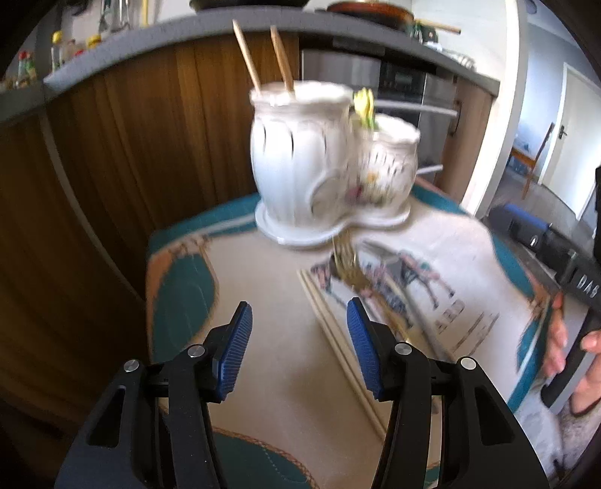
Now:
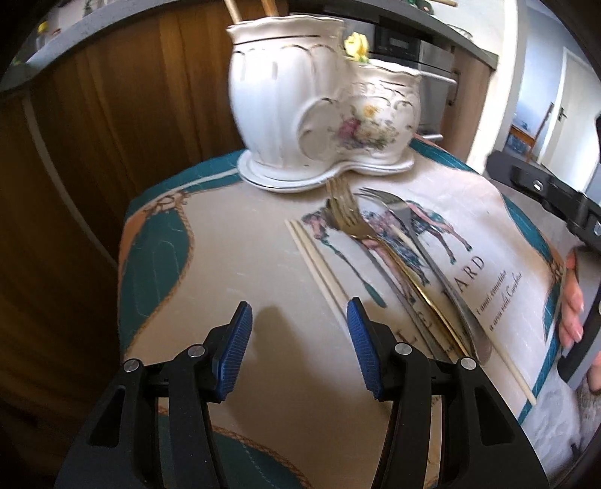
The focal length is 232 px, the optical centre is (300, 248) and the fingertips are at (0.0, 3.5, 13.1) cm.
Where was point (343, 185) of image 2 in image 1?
[346, 239]
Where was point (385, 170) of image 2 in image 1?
[383, 223]
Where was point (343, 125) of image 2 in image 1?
[349, 190]
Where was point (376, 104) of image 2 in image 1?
[378, 170]
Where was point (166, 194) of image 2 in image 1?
[190, 237]
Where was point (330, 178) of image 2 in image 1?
[335, 234]
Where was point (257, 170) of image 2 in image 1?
[272, 225]
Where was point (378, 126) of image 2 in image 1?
[378, 190]
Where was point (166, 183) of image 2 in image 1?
[187, 224]
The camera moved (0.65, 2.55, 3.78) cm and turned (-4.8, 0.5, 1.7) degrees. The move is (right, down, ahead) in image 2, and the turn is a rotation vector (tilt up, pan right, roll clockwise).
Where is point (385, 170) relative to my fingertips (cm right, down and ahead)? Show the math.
In image 1: (383, 223)
Lens distortion: too large to triangulate
Depth by eye: about 20.0 cm
Right of the camera: about 8.0 cm
Down from the camera: about -7.4 cm
From the fingertips = (right, down, depth) - fingertips = (8.0, -7.4, 20.0) - (0.0, 3.5, 13.1) = (8.0, -10.9, 6.9) cm
Between the fingers? no
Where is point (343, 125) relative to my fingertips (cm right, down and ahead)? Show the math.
In image 1: (349, 190)
Lens distortion: too large to triangulate
Depth by eye: about 15.8 cm
Right of the camera: about 3.3 cm
Down from the camera: about -9.4 cm
From the fingertips = (right, down, depth) - fingertips = (3.3, -9.4, 15.8) - (0.0, 3.5, 13.1) = (3.3, -12.9, 2.7) cm
Between the fingers? no
